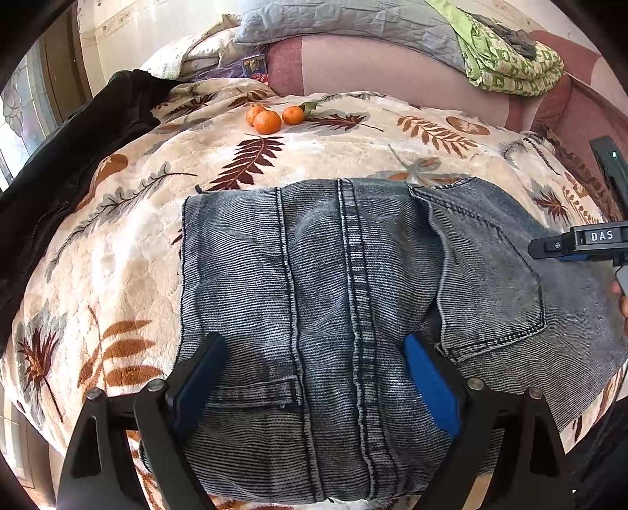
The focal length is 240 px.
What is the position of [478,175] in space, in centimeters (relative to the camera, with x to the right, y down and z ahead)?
(22.1, -12.6, 24.8)

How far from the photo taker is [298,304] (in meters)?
0.107

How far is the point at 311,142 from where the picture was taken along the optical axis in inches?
10.87

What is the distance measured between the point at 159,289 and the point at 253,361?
9.8cm

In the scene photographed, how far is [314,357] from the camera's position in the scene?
0.092 meters

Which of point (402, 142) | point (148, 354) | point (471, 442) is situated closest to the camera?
point (471, 442)

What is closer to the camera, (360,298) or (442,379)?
(442,379)

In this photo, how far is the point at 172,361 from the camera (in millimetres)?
116

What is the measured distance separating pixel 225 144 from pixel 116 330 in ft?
0.870

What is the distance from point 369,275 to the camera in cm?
10.6

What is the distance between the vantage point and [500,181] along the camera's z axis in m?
0.234

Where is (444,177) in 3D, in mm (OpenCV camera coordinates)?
(156, -109, 240)

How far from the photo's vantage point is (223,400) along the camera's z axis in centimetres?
8.6

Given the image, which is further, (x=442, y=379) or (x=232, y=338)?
(x=232, y=338)

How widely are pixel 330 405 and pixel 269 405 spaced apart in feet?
0.080

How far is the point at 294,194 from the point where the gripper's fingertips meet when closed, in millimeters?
82

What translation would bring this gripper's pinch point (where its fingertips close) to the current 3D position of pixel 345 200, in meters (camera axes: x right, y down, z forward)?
(0.019, -0.075, 0.003)

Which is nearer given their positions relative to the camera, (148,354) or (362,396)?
(362,396)

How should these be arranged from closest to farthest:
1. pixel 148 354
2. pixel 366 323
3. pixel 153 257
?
pixel 366 323 → pixel 148 354 → pixel 153 257

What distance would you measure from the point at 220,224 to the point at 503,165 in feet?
1.199

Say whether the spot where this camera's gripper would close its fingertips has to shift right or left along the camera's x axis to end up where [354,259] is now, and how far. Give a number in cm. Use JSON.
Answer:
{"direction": "right", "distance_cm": 2.0}

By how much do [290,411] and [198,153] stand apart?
29.5 cm

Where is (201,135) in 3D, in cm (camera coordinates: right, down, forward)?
(-15.6, -18.8, 27.3)

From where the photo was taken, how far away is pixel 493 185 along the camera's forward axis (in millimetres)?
194

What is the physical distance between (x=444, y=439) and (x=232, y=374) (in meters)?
0.096

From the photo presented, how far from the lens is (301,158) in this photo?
0.824 feet

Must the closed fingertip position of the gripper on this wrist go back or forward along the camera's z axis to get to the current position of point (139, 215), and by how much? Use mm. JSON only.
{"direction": "forward", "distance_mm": 56}
